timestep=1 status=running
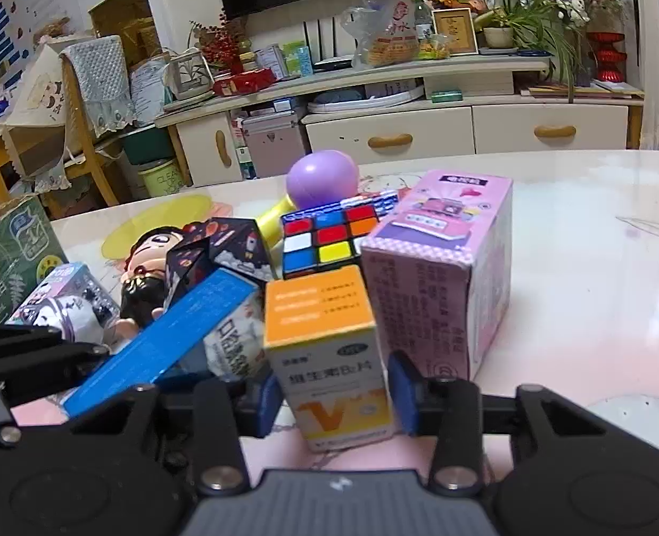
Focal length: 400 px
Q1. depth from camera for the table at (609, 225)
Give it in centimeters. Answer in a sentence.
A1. The camera is 20.8 centimeters from the table at (609, 225).

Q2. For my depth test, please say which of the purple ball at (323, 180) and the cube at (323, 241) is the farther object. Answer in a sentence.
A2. I think the purple ball.

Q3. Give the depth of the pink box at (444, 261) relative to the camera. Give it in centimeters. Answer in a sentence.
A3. The pink box at (444, 261) sits about 11.9 centimeters away.

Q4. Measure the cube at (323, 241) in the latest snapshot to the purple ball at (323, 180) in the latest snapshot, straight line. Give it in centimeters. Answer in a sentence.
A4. My estimate is 5.4 centimeters.

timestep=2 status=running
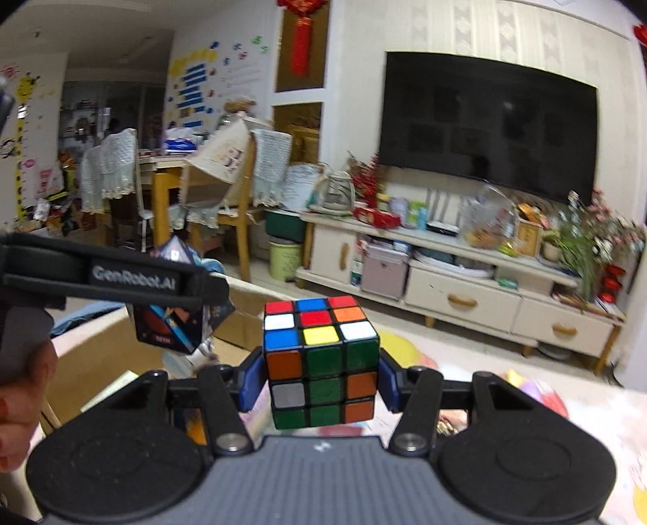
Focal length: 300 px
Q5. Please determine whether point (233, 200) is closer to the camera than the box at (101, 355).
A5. no

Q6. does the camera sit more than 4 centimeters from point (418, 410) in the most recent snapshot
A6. yes

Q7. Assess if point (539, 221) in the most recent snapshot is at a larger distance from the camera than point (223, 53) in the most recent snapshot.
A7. no

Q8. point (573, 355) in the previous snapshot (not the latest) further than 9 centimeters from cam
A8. yes

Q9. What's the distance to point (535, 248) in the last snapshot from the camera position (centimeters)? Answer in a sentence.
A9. I'd say 103.5 centimeters.

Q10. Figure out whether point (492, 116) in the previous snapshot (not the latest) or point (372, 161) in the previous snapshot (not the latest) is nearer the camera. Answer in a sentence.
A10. Point (492, 116) in the previous snapshot (not the latest) sits closer.

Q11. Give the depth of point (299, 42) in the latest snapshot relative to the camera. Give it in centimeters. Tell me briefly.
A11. 132.4 centimeters.

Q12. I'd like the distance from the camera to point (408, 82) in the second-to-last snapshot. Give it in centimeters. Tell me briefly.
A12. Around 104.3 centimeters.

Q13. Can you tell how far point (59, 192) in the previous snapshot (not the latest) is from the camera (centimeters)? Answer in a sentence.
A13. I'd say 139.0 centimeters.

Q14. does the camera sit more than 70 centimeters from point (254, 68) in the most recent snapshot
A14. yes

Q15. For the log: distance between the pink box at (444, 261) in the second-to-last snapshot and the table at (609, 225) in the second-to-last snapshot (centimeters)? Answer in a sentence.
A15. It comes to 17.2 centimeters.

